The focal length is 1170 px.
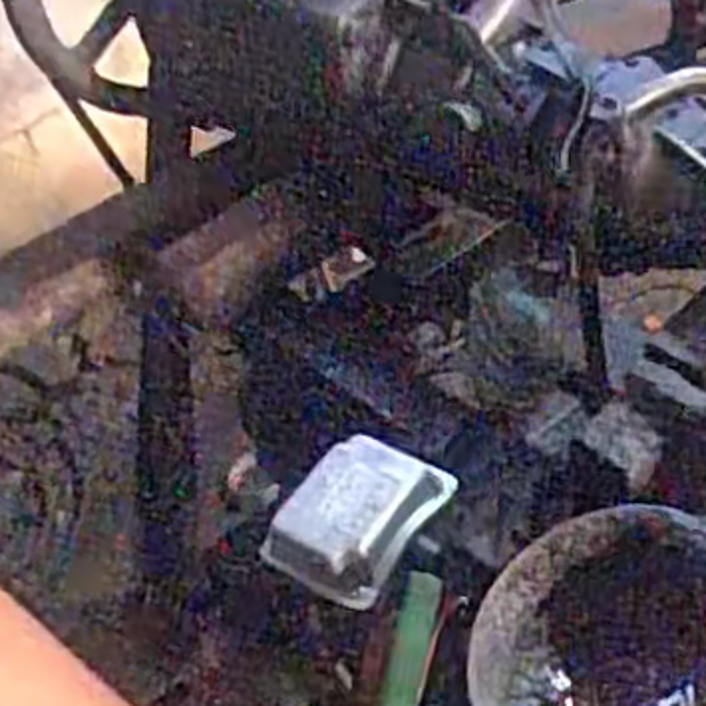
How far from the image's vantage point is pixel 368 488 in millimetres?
607

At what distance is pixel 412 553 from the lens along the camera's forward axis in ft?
1.98

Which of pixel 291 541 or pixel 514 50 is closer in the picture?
pixel 291 541

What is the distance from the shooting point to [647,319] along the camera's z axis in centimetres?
67.7

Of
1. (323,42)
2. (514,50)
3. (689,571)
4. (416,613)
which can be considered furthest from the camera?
(323,42)

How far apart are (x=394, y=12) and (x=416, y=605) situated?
1.168ft

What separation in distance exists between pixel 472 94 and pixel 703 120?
15.0 cm

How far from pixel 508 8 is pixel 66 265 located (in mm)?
366

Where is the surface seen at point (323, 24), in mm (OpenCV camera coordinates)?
(-17, -201, 726)

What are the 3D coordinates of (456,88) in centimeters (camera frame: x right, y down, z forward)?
(6.2, -15.7, 69.2)

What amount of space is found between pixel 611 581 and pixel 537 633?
0.04 metres

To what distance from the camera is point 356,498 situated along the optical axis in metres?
0.61

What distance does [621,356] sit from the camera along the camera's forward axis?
2.295ft

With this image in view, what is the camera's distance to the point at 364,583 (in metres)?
0.60

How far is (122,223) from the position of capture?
853 mm

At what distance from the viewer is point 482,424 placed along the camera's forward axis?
765mm

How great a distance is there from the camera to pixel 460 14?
2.236 feet

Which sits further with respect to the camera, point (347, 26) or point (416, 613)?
point (347, 26)

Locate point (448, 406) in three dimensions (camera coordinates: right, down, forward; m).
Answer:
(0.065, 0.036, 0.785)

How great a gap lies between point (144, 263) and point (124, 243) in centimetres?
1.9

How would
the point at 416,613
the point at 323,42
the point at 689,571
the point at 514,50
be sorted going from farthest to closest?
the point at 323,42 → the point at 514,50 → the point at 416,613 → the point at 689,571

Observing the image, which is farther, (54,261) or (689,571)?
(54,261)
